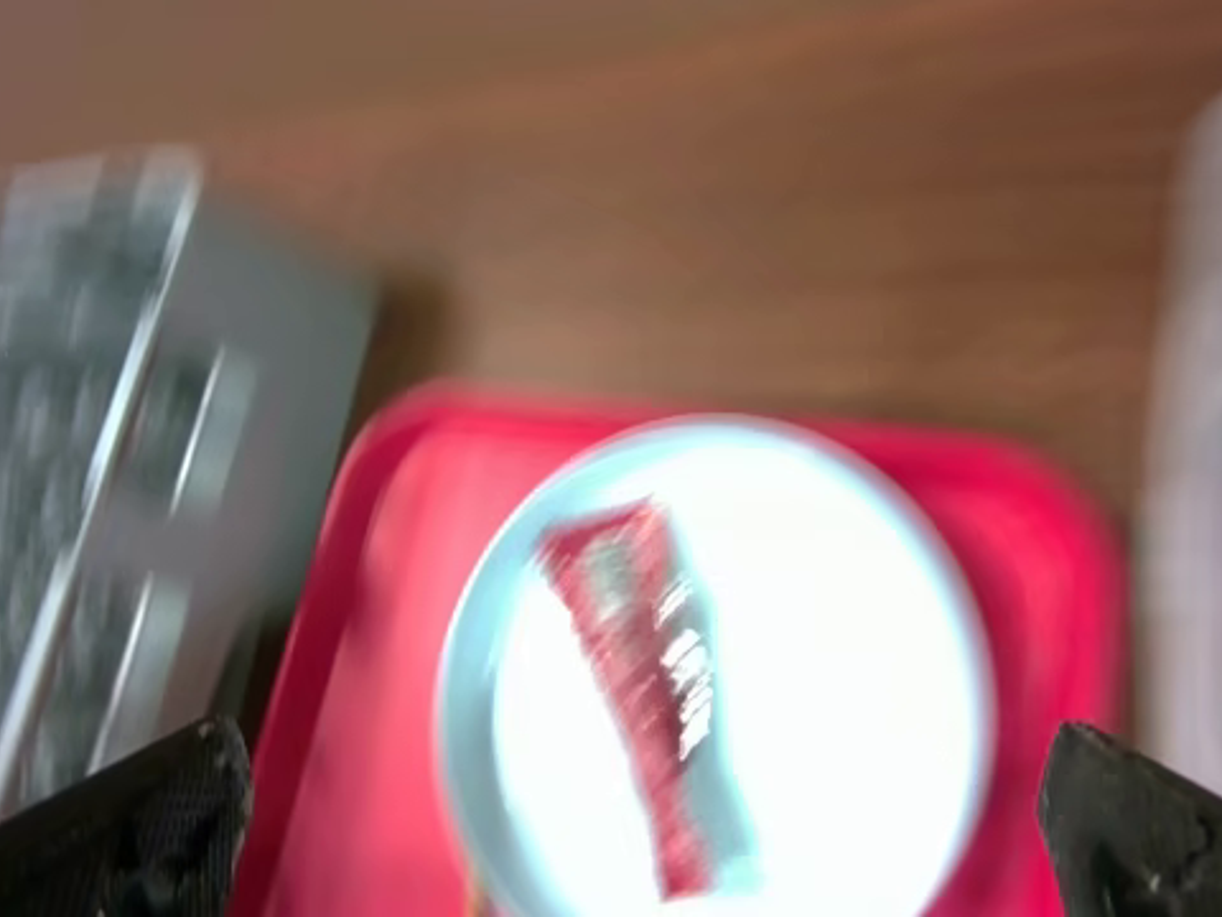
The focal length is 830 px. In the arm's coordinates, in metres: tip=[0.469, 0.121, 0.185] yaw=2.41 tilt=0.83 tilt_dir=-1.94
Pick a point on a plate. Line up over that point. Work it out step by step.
Plate: at (851, 663)
Spot straight below the gripper: (859, 752)
Offset right in the image ~ 0.000 m
Offset up in the image ~ 0.027 m
Image right, in the arm's axes = (cos(yaw), sin(yaw)) = (cos(2.41), sin(2.41)) = (-0.744, 0.668)
Image up, in the arm's axes = (-sin(yaw), cos(yaw)) = (-0.668, -0.744)
Move = offset right * image right + offset up * image up = 0.000 * (-0.744, 0.668) + 0.027 * (-0.668, -0.744) = (-0.018, -0.020) m
Target = tip + move = (0.469, 0.121) + (-0.018, -0.020) = (0.451, 0.101) m
Distance to move = sqrt((-0.018)**2 + (-0.020)**2) = 0.027 m
Lined up before the move (within 0.02 m)? 0.027 >= 0.02, so no
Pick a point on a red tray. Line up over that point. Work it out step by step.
Red tray: at (350, 844)
Spot straight below the gripper: (859, 752)
Offset right in the image ~ -0.200 m
Offset up in the image ~ -0.037 m
Image right, in the arm's axes = (cos(yaw), sin(yaw)) = (cos(2.41), sin(2.41)) = (-0.744, 0.668)
Image up, in the arm's axes = (-sin(yaw), cos(yaw)) = (-0.668, -0.744)
Move = offset right * image right + offset up * image up = -0.200 * (-0.744, 0.668) + (-0.037) * (-0.668, -0.744) = (0.174, -0.106) m
Target = tip + move = (0.469, 0.121) + (0.174, -0.106) = (0.643, 0.015) m
Distance to move = sqrt(0.174**2 + (-0.106)**2) = 0.204 m
Lined up before the move (within 0.02 m)? 0.204 >= 0.02, so no
